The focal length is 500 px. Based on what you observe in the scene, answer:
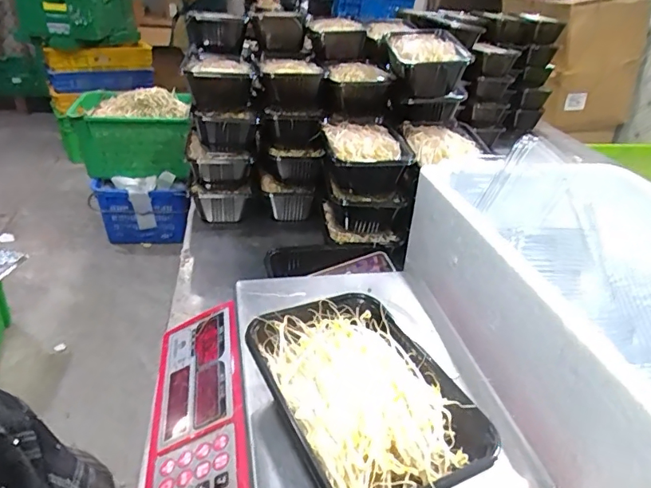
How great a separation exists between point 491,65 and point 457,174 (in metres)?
0.724

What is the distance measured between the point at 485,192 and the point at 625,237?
20.1cm

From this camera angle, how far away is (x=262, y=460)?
37.3cm

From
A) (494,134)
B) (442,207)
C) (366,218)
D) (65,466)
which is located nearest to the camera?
(65,466)

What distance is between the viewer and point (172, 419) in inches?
18.77

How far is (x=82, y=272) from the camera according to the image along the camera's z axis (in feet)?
7.339

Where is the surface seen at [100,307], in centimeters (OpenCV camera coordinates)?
(-90.4, 25.5, 201.0)

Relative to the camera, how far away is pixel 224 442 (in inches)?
16.66

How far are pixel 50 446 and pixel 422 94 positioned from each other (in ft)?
2.488

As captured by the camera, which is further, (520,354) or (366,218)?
(366,218)

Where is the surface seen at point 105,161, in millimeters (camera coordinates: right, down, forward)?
(-1025, -385, 2327)

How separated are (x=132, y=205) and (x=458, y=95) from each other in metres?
1.862

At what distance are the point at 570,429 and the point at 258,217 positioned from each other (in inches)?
25.46

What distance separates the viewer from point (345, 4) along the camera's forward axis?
2239 millimetres

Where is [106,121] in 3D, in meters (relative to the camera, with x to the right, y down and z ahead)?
(-0.983, -0.550, 2.240)

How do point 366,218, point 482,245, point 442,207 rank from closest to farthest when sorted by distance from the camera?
point 482,245 → point 442,207 → point 366,218

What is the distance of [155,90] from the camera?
2429 mm

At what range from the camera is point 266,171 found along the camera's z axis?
930mm

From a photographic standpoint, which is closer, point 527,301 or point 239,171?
point 527,301

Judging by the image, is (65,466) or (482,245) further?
(482,245)

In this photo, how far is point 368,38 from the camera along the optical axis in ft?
3.333

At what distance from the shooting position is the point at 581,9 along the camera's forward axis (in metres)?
2.093

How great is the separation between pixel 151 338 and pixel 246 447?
1526mm
